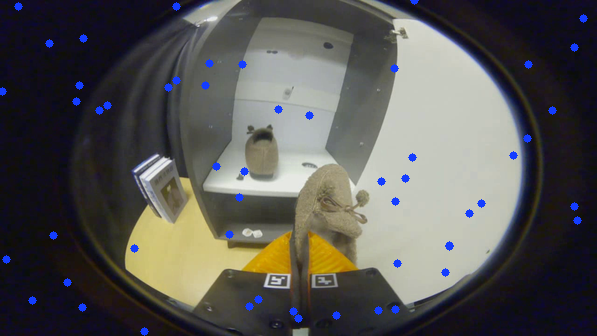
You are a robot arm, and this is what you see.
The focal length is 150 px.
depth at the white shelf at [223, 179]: 25.8cm.
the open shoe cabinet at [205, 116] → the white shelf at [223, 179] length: 13.8cm.
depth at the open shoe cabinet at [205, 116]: 21.0cm.
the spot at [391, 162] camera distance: 24.1cm.
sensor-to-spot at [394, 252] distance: 20.0cm.
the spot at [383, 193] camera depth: 25.5cm.
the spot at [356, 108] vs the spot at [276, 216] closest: The spot at [356, 108].
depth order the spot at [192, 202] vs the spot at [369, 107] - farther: The spot at [192, 202].
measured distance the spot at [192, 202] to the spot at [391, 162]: 72.2cm.
